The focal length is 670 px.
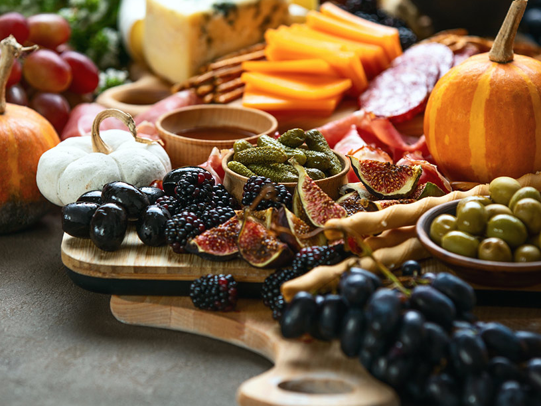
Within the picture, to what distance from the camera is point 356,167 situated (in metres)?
2.22

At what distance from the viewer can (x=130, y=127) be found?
241 centimetres

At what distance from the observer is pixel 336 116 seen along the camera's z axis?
3.04m

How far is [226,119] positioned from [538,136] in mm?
1191

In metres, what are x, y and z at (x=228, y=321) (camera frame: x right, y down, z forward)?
(-0.12, 0.33, 1.83)

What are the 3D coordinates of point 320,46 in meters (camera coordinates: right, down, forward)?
(0.24, -0.74, 3.17)

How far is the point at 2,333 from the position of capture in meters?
1.87

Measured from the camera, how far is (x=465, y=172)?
2.43m

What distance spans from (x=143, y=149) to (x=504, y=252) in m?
1.30

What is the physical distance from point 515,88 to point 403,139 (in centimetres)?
63

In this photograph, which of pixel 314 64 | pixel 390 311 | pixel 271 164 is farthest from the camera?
pixel 314 64

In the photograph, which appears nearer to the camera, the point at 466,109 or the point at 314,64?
the point at 466,109

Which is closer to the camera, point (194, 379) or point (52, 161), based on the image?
point (194, 379)

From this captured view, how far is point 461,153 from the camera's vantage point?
2.39 meters

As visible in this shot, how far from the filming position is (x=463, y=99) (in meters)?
2.33

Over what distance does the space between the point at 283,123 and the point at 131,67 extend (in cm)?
130

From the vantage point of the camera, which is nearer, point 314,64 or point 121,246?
point 121,246

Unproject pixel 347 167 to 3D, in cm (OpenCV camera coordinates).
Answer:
(26, -12, 227)

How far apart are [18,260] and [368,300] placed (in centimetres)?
134

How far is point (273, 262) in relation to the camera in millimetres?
1857

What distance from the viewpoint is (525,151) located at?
231cm

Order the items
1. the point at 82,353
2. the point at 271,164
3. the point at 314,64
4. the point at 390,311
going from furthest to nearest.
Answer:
the point at 314,64, the point at 271,164, the point at 82,353, the point at 390,311

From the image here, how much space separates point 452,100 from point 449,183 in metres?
0.29
